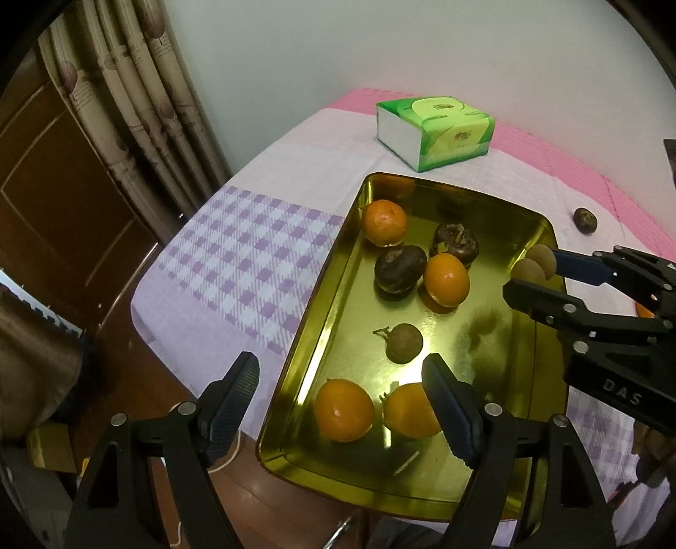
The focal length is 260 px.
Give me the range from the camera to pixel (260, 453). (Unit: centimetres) 11.4 centimetres
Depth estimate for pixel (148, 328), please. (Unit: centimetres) 21.9 centimetres
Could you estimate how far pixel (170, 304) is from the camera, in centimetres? 22.5 centimetres
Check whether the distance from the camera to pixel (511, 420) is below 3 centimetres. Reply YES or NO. NO
